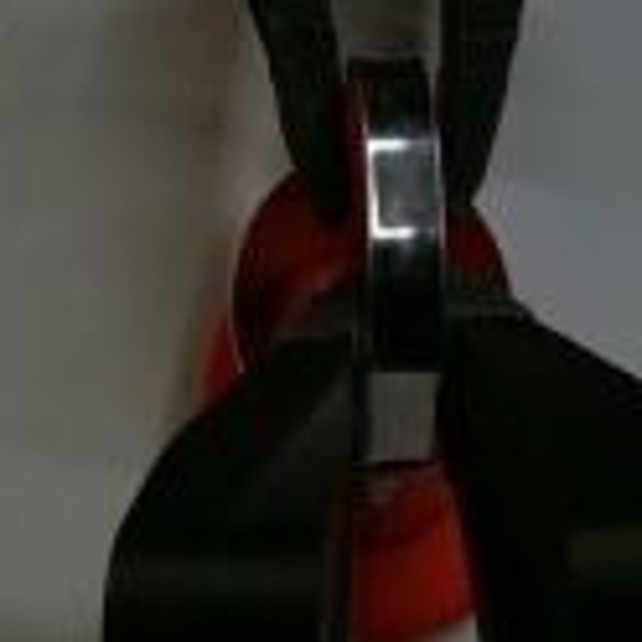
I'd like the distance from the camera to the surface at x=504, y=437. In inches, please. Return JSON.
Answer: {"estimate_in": 3.6}
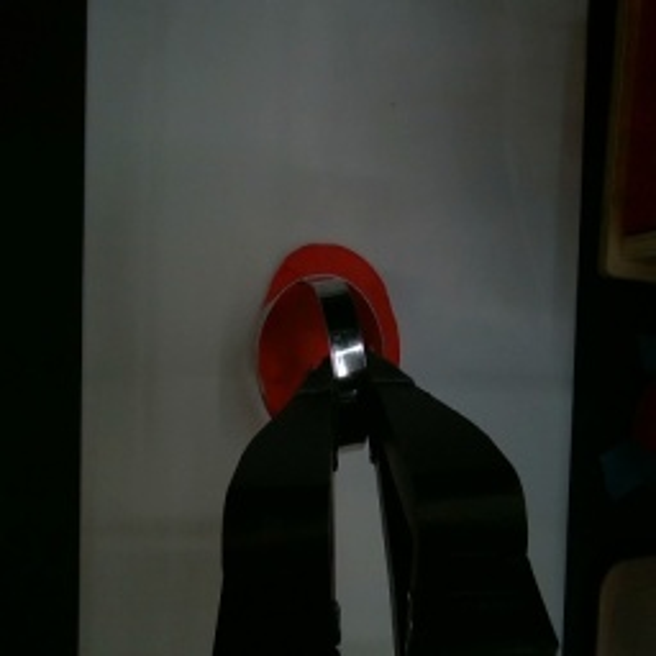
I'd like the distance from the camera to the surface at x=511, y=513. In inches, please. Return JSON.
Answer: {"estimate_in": 2.8}
